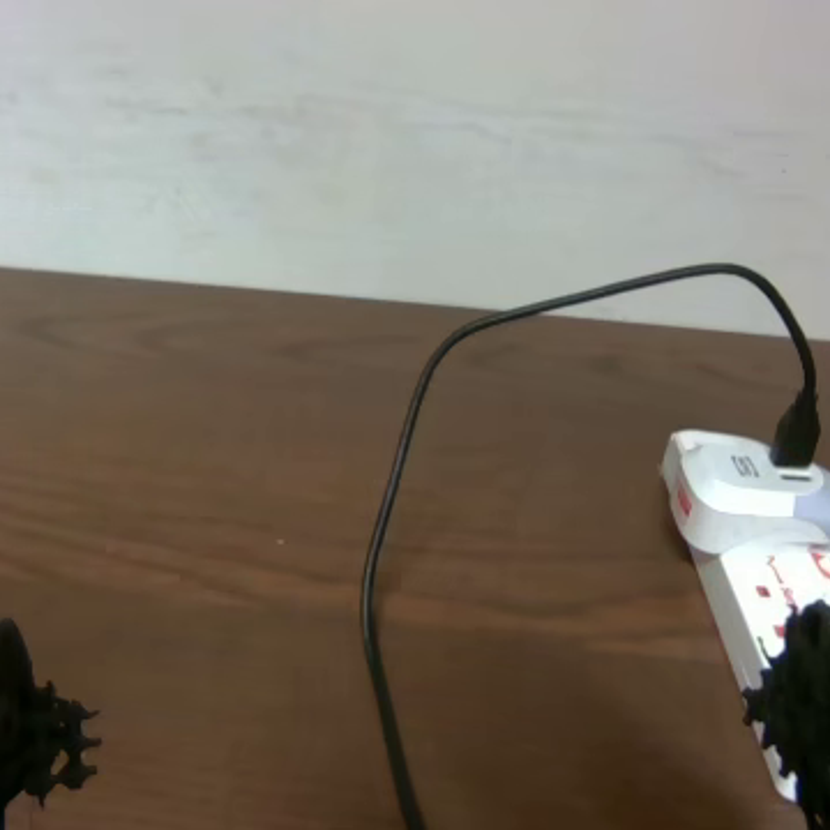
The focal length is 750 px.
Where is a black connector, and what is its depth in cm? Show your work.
Pixel: (798, 429)
Endpoints: (789, 467), (808, 391)
Size in the image = √((808 - 789)² + (467 - 391)²) = 78 px
Real size ≈ 3.5 cm
Depth = focal length · real size / size in the image = 750 · 3.5 / 78 = 33.7 cm
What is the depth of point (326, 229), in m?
0.60
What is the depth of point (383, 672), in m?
0.30
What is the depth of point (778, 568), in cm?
31.8
